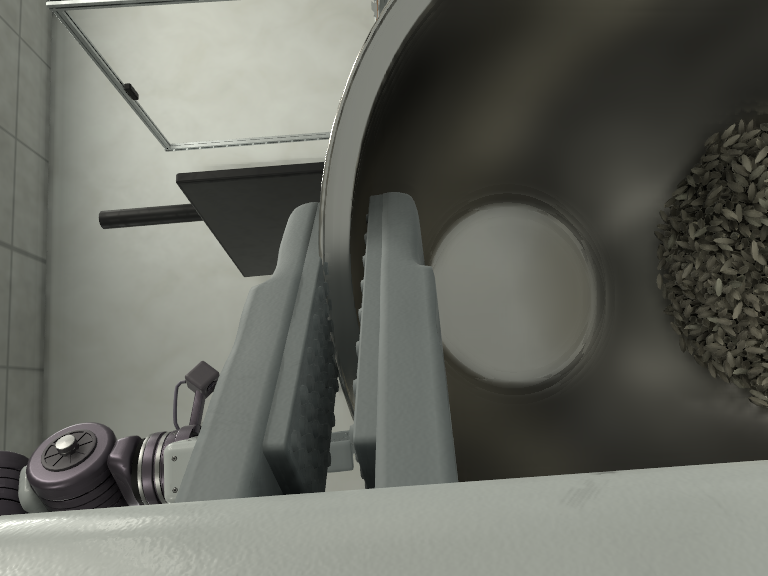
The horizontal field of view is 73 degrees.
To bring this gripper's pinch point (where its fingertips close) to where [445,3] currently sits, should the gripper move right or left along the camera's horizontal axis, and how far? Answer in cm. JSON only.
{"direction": "right", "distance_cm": 2.1}

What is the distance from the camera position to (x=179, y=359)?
280.1 cm

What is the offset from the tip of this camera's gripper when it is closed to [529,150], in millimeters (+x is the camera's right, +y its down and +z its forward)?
(70, -37, 84)

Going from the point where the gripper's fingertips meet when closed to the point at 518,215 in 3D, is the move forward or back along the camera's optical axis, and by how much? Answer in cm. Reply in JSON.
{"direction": "forward", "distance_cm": 10.5}

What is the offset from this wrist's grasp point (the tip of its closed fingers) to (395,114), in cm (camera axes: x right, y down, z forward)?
(1.0, -2.9, 1.3)

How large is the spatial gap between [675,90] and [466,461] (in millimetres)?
161

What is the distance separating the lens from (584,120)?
8.57 inches

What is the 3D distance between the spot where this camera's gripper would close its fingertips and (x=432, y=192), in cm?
8.0

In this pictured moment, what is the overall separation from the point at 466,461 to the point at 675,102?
16.0cm

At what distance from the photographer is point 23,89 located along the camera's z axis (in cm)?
281.7

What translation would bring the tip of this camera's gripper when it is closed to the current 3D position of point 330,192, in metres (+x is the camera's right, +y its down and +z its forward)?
(-0.005, 0.004, -0.036)

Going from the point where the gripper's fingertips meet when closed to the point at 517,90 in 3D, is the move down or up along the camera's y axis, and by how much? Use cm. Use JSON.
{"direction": "up", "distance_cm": 5.3}

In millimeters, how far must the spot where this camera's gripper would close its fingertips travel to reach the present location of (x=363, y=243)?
33

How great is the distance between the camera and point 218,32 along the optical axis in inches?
126.07

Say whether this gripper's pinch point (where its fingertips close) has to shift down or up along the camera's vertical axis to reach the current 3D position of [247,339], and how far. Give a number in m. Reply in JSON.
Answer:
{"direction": "down", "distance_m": 0.032}

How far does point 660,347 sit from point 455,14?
16.9 cm

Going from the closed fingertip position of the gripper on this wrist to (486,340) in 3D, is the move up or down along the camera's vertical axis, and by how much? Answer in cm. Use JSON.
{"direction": "down", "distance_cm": 4.8}

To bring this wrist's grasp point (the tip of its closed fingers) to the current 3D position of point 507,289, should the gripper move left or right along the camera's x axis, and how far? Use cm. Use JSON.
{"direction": "right", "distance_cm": 6.4}

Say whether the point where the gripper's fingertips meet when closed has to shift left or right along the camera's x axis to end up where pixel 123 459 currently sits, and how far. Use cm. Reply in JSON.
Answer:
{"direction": "left", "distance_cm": 21.1}

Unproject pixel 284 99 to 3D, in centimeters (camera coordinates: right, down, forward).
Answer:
(-60.2, -114.0, 313.0)
